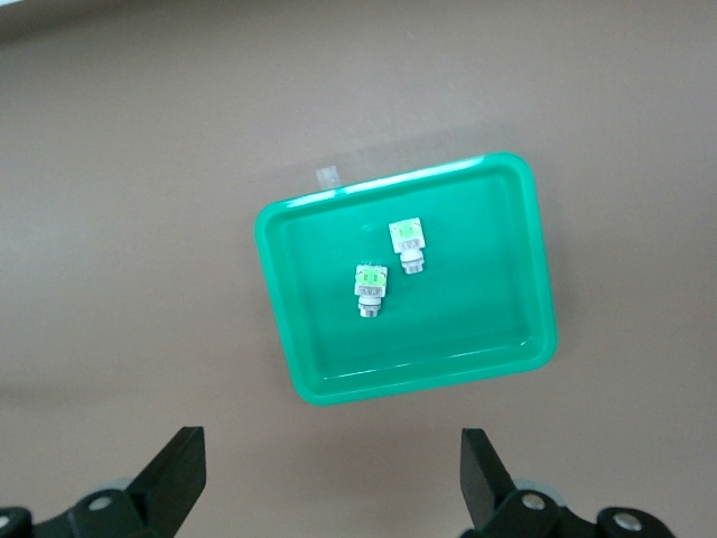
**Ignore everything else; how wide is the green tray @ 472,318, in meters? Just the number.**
0.33

